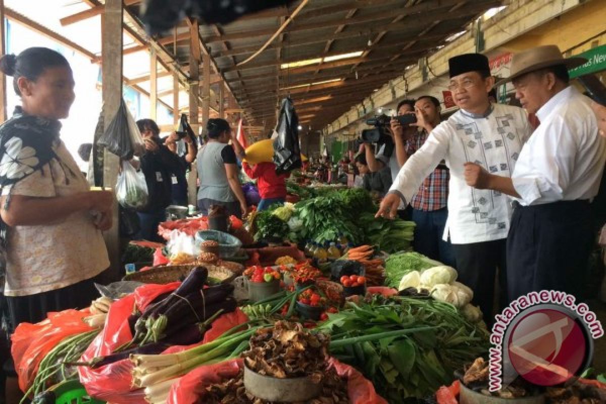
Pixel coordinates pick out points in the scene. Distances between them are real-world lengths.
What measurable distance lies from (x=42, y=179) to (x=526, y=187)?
8.22ft

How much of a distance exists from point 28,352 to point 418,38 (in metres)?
9.83

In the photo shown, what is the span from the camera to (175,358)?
1.55 meters

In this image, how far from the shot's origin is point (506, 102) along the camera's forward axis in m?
8.20

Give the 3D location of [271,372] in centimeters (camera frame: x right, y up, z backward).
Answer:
(-9, -46, -119)

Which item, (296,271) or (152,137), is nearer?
(296,271)

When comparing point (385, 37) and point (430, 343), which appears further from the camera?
point (385, 37)

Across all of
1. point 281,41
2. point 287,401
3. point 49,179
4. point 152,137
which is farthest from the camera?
point 281,41

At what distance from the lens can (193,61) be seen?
21.5ft

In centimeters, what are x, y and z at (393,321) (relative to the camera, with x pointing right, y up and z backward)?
(37, -49, -180)

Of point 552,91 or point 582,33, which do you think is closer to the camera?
point 552,91

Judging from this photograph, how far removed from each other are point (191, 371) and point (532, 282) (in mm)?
1992

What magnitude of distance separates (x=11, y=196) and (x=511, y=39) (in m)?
8.31

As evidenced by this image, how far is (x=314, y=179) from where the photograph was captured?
41.7 feet

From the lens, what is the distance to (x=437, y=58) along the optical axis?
37.3ft

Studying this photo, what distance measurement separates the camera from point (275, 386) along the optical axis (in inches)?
46.2

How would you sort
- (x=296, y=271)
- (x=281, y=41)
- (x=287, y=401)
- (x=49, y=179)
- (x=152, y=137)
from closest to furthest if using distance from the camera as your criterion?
1. (x=287, y=401)
2. (x=49, y=179)
3. (x=296, y=271)
4. (x=152, y=137)
5. (x=281, y=41)

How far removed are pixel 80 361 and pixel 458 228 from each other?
7.78 ft

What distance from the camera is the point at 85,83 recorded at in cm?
698

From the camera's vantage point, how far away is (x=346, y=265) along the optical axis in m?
3.04

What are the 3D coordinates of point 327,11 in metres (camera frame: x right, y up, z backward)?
(0.36, 2.78, -6.37)

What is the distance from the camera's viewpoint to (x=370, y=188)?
22.2 ft

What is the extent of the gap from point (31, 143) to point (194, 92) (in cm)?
586
